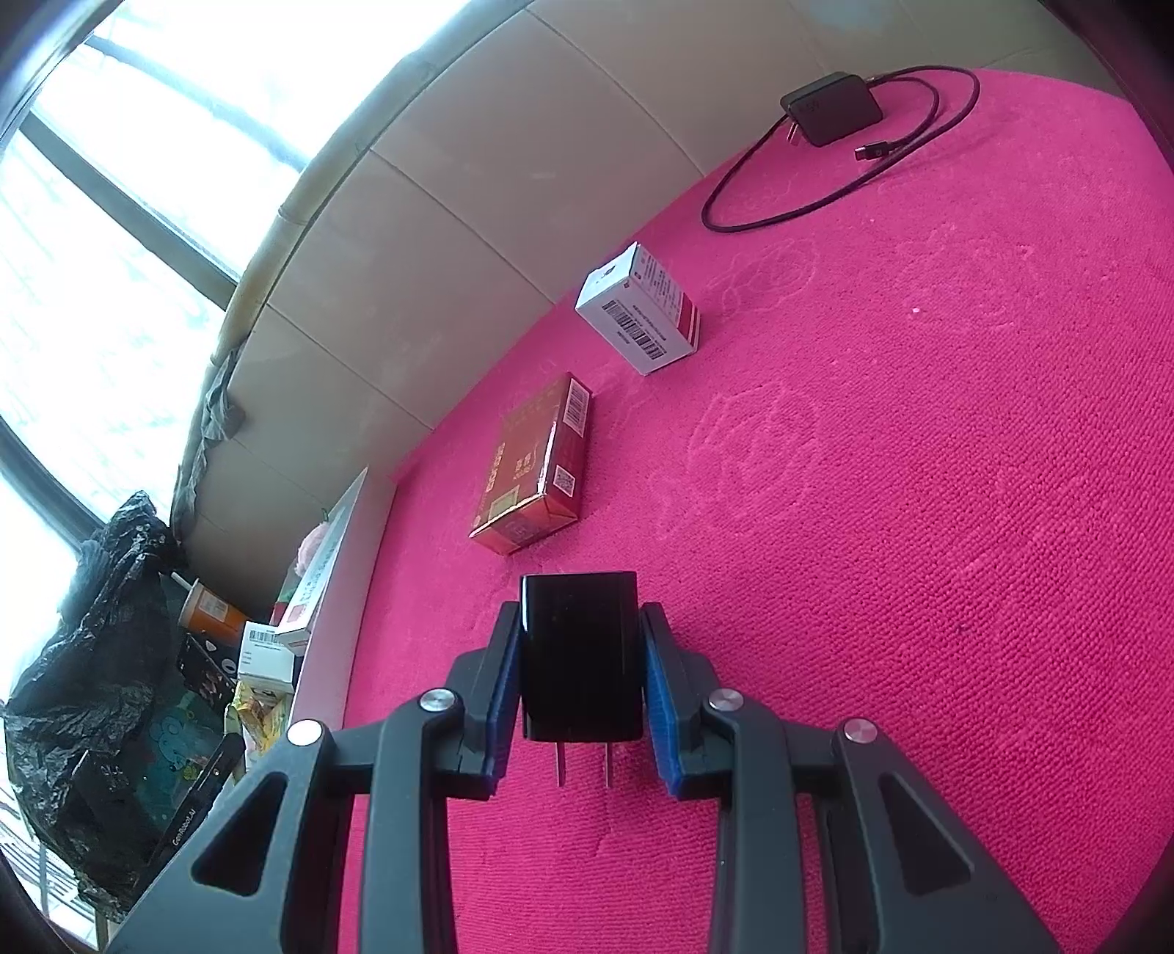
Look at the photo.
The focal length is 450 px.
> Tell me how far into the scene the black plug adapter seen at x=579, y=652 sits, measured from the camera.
approximately 104 mm
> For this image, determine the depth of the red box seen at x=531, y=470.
approximately 199 mm
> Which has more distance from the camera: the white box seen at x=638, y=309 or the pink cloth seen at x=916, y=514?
the white box
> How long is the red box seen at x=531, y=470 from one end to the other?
approximately 95 mm
